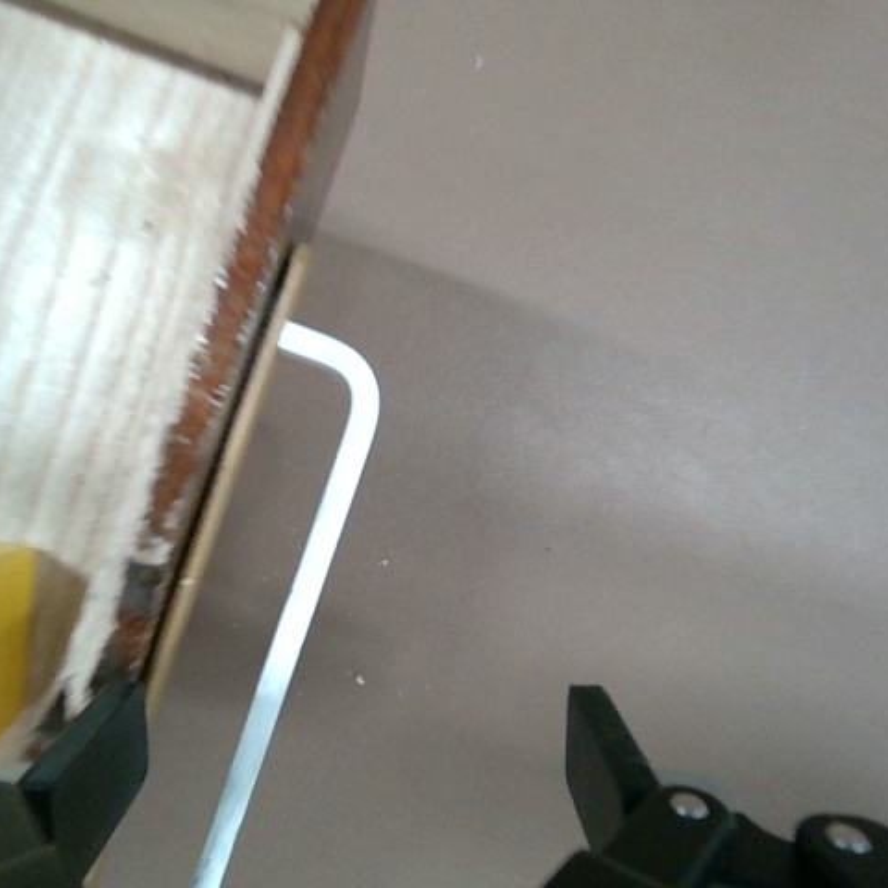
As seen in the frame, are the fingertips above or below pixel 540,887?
The fingertips appear above pixel 540,887 in the frame.

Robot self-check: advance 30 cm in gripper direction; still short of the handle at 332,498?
no

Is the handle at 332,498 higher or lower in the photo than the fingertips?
The handle at 332,498 is higher in the photo.

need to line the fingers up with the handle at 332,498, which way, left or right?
Left, that's it.

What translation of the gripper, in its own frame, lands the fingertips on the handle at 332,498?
The gripper should go 2.2 cm left, 2.6 cm up and 16.7 cm forward.

